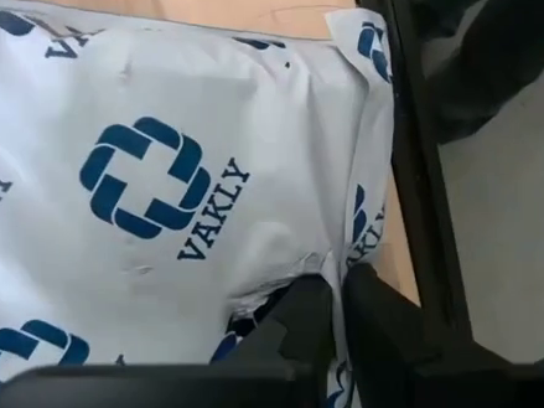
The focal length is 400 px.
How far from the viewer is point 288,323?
0.232ft

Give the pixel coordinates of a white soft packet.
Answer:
(148, 196)

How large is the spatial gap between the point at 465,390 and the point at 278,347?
2.9 centimetres

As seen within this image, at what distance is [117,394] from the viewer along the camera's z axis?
3.6 centimetres

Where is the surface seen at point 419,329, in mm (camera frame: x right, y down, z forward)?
(25, 21, 66)

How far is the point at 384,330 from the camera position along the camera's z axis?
0.067 meters

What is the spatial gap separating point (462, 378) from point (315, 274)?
57 mm

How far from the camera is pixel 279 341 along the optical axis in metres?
0.064

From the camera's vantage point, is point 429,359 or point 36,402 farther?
point 429,359

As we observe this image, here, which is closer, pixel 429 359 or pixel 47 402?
pixel 47 402

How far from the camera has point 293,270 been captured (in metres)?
0.094

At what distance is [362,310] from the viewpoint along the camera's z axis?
3.07 inches

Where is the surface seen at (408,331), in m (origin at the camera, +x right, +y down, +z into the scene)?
(0.023, 0.021, 0.065)

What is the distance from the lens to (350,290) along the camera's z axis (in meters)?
0.087

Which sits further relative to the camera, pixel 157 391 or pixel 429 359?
pixel 429 359

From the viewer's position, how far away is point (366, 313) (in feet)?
0.250
